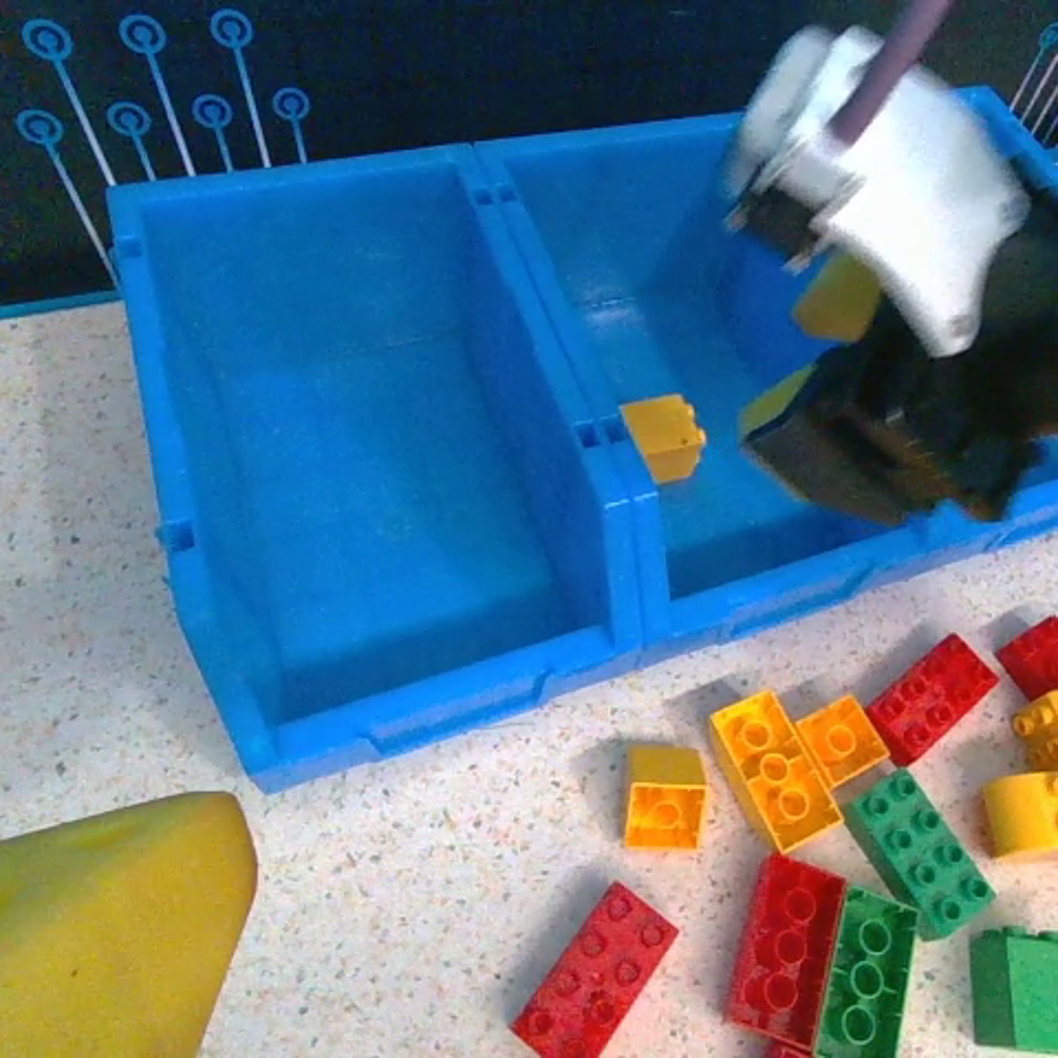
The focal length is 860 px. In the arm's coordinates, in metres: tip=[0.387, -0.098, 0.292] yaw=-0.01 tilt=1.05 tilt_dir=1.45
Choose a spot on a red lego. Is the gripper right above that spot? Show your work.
Red lego: pixel (600, 975)
Where the gripper would land: (539, 996)
Offset right in the picture: about 0.022 m
Offset up in the picture: about 0.007 m
Picture right, in the arm's axes = (cos(yaw), sin(yaw)) = (cos(-0.01), sin(-0.01)) = (1.000, -0.010)
Picture up, in the arm's axes = (-sin(yaw), cos(yaw)) = (0.010, 1.000)
Move = offset right * picture right + offset up * picture up = 0.022 * (1.000, -0.010) + 0.007 * (0.010, 1.000) = (0.022, 0.007) m
Goal = tip + move = (0.387, -0.098) + (0.022, 0.007) = (0.409, -0.091) m
Length of the move = sqrt(0.022^2 + 0.007^2) = 0.023 m
Lined up (within 0.02 m)? 0.023 >= 0.02, so no
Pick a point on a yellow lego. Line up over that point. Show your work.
Yellow lego: pixel (772, 772)
Where the gripper would land: (539, 996)
Offset right in the picture: about 0.093 m
Offset up in the picture: about 0.090 m
Picture right, in the arm's axes = (cos(yaw), sin(yaw)) = (cos(-0.01), sin(-0.01)) = (1.000, -0.010)
Picture up, in the arm's axes = (-sin(yaw), cos(yaw)) = (0.010, 1.000)
Move = offset right * picture right + offset up * picture up = 0.093 * (1.000, -0.010) + 0.090 * (0.010, 1.000) = (0.094, 0.089) m
Goal = tip + move = (0.387, -0.098) + (0.094, 0.089) = (0.481, -0.009) m
Length of the move = sqrt(0.094^2 + 0.089^2) = 0.129 m
Lined up already (within 0.02 m)? 0.129 >= 0.02, so no
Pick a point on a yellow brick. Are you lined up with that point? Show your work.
Yellow brick: pixel (840, 737)
Where the gripper would land: (539, 996)
Offset right in the picture: about 0.124 m
Offset up in the picture: about 0.106 m
Picture right, in the arm's axes = (cos(yaw), sin(yaw)) = (cos(-0.01), sin(-0.01)) = (1.000, -0.010)
Picture up, in the arm's axes = (-sin(yaw), cos(yaw)) = (0.010, 1.000)
Move = offset right * picture right + offset up * picture up = 0.124 * (1.000, -0.010) + 0.106 * (0.010, 1.000) = (0.125, 0.105) m
Goal = tip + move = (0.387, -0.098) + (0.125, 0.105) = (0.512, 0.007) m
Length of the move = sqrt(0.125^2 + 0.105^2) = 0.163 m
Lined up (within 0.02 m)? 0.163 >= 0.02, so no
